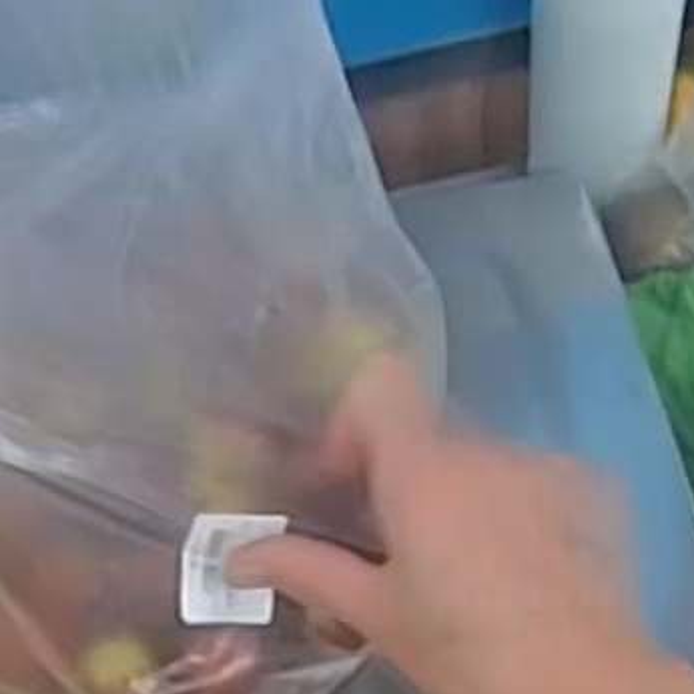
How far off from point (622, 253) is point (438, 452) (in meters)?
0.397

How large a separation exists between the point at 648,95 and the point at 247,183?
16.73 inches

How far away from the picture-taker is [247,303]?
1.245 ft

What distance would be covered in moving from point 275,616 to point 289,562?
0.027m

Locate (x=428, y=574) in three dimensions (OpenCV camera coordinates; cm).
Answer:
(2.3, 6.4, 38.5)

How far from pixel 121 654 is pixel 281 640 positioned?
0.168ft

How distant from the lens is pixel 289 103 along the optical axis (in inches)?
13.28

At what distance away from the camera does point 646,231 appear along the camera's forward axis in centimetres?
75.1

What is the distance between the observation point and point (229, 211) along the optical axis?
350 millimetres

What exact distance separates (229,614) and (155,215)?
15.0 cm

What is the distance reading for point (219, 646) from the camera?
0.431 metres

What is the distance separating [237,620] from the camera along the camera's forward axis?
43.3 cm

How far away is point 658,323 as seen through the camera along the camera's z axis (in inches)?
29.11

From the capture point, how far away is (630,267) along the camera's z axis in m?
0.756

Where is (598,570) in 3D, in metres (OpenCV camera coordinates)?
(0.073, 0.065, 0.391)

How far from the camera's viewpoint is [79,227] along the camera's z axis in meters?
0.317

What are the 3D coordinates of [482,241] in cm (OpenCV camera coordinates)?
(6.2, -4.7, 63.5)
